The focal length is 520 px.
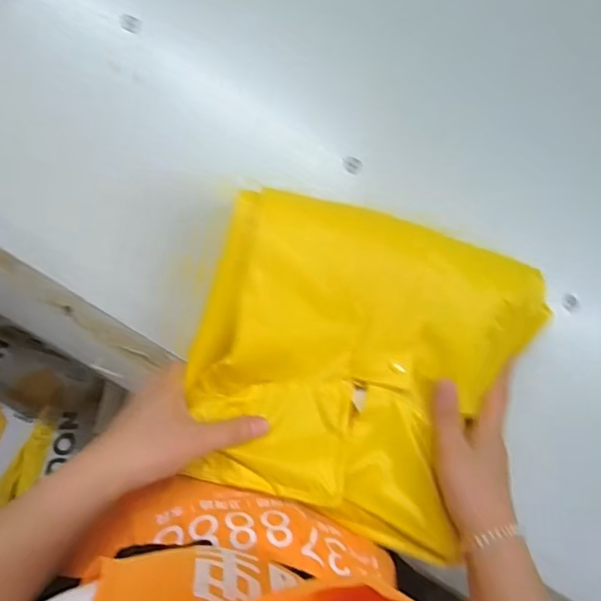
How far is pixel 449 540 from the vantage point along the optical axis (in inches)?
15.11

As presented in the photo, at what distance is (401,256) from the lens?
1.317 feet

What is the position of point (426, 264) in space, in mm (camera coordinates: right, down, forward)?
(98, -28, 404)

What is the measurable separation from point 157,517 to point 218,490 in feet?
0.150

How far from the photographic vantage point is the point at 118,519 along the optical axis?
1.164 ft

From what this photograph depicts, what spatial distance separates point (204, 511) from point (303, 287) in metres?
0.170

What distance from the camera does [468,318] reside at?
1.299 ft

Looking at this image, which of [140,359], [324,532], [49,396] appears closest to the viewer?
[324,532]

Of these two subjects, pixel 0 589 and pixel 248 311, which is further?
pixel 248 311

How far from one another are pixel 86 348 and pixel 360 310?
0.248 meters

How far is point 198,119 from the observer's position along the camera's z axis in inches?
20.70

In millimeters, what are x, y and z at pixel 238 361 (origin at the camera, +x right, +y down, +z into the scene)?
(-45, 45, 378)

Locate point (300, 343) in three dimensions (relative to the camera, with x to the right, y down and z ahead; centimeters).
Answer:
(0.0, 3.2, 38.5)

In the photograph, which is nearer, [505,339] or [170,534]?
[170,534]

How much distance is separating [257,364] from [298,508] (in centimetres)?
10.9

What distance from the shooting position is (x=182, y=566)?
0.243 meters

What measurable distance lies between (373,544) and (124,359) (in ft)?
0.847

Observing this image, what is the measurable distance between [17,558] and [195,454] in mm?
112

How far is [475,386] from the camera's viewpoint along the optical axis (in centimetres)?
40.5

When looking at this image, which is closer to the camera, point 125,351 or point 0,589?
point 0,589

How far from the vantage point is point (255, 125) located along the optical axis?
55.8 cm

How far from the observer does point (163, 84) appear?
506 millimetres

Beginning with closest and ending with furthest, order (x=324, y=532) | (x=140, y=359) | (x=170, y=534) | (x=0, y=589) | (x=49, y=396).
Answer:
(x=0, y=589), (x=170, y=534), (x=324, y=532), (x=140, y=359), (x=49, y=396)
